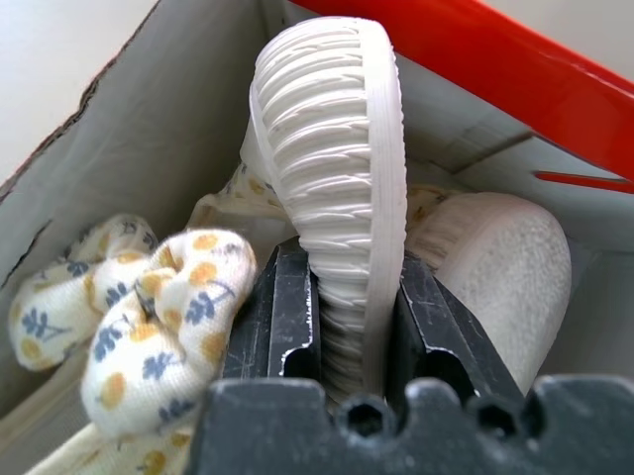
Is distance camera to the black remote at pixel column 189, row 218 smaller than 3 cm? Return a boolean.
I can't find the black remote in this picture.

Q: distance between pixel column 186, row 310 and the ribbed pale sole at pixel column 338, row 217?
Looks like 3.0 cm.

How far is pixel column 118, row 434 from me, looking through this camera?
It's roughly 6.4 cm from the lens.

